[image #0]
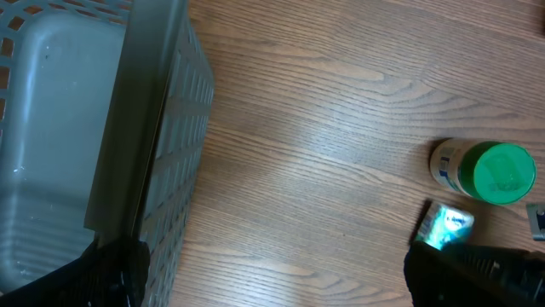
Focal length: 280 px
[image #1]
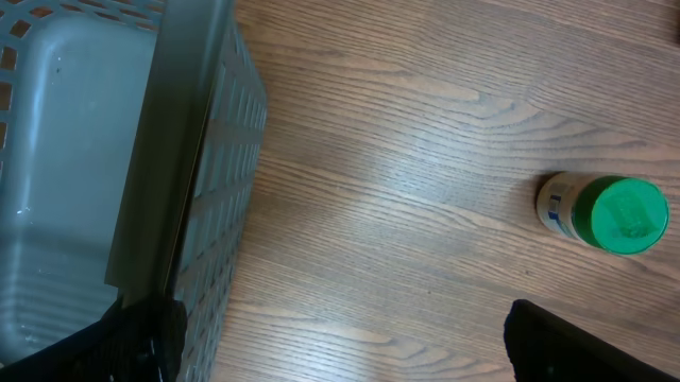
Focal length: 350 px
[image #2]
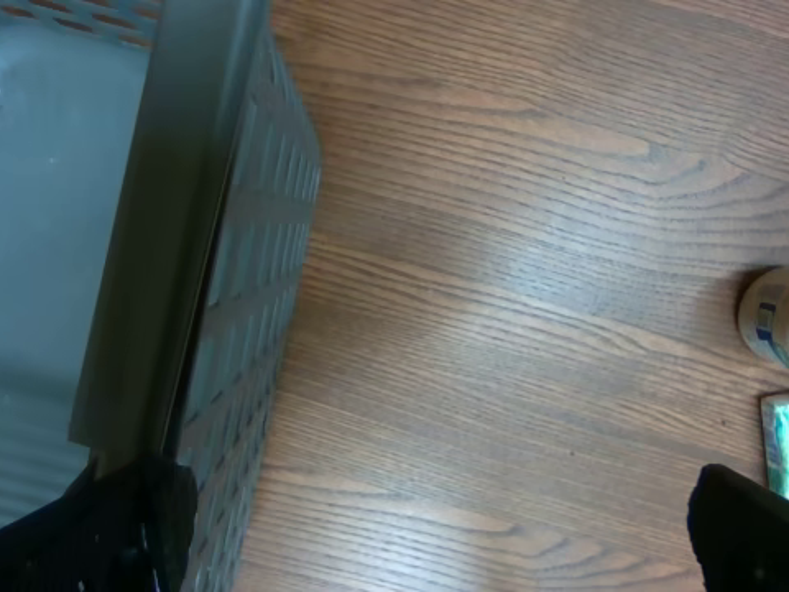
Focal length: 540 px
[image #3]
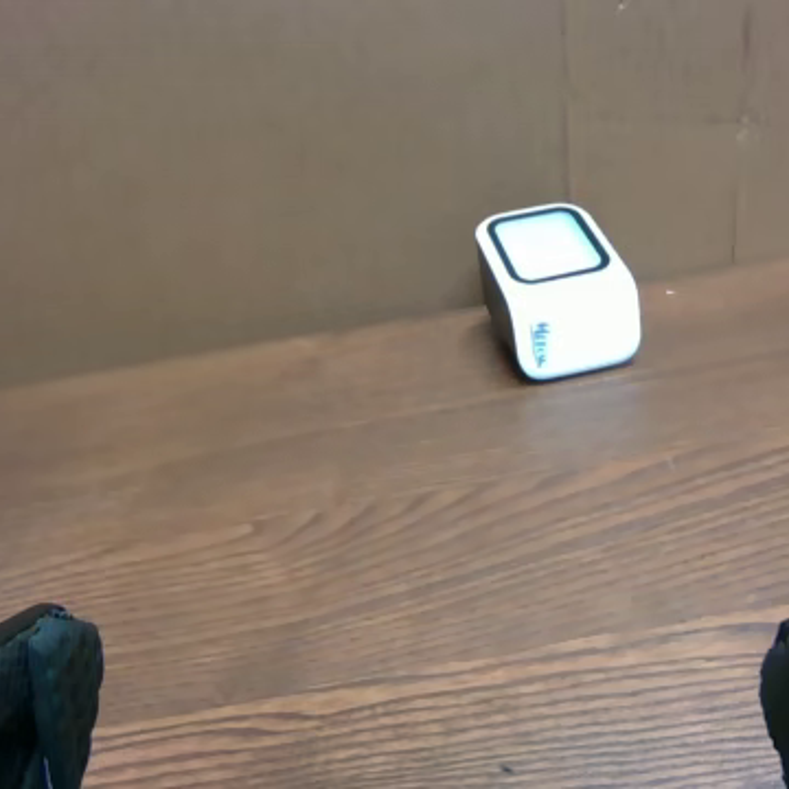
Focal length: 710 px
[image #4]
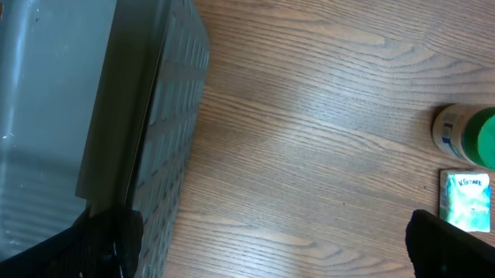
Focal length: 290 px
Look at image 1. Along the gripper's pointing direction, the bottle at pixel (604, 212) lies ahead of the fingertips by 17.9 centimetres.
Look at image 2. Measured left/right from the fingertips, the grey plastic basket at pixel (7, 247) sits 28.9 centimetres left.
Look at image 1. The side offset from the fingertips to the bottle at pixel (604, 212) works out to 22.0 centimetres right.
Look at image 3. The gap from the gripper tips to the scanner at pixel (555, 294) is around 39.6 centimetres.
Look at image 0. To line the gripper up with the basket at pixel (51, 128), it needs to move 28.9 centimetres left.
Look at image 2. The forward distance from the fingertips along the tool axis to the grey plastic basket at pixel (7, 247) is 26.3 centimetres.
